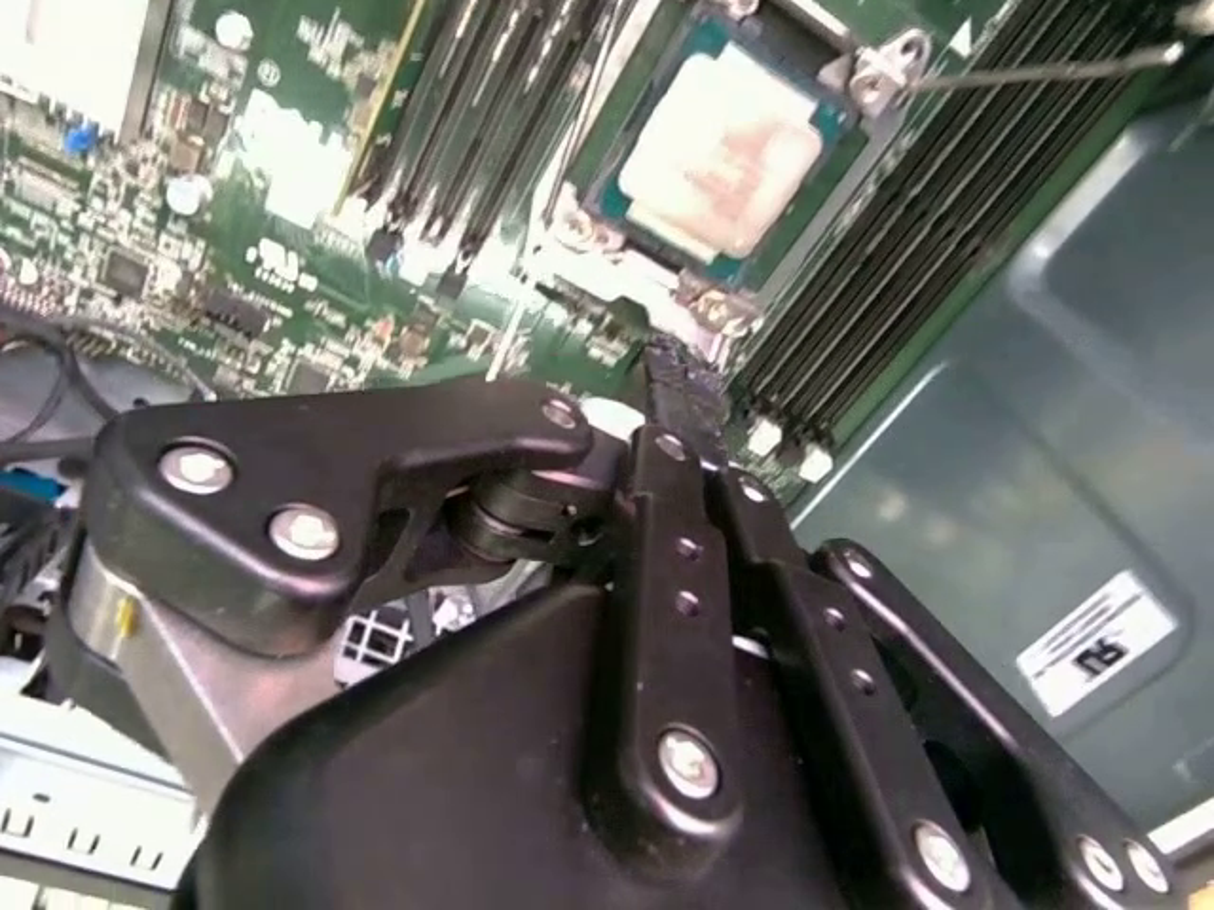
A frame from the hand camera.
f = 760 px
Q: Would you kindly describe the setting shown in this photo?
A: It shows the inside of a computer or server, with a green circuit board in view.
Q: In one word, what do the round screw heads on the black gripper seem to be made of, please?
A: Metal
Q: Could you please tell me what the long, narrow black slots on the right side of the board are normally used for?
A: Holding memory modules
Q: How far away from the viewer does the cpu located at (731, 160) sit? Reply in plain English.
A: Looking through the camera, the cpu located at (731, 160) is about 7.7 inches away.
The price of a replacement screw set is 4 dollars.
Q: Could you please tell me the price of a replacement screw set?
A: 4 dollars
